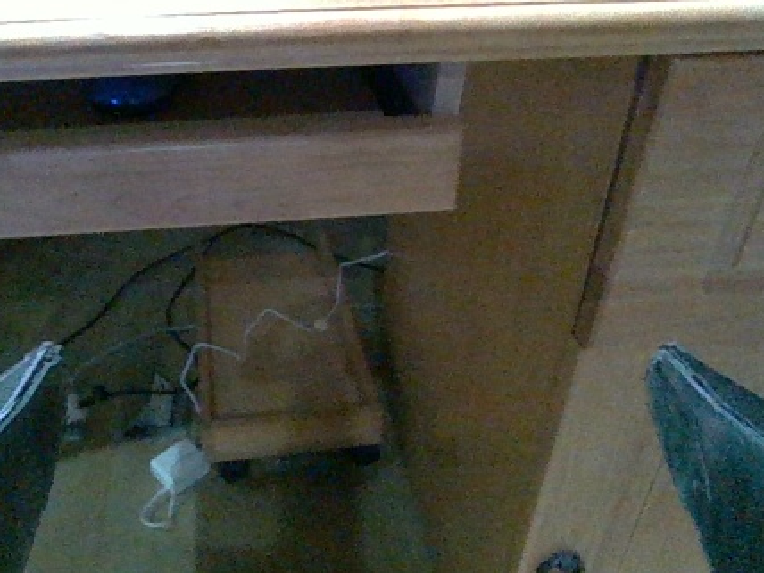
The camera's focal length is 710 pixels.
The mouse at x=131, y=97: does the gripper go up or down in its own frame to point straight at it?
Down.
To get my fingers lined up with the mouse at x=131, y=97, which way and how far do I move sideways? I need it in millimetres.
Left: 89mm.
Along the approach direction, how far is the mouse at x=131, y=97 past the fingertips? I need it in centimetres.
25.5cm.
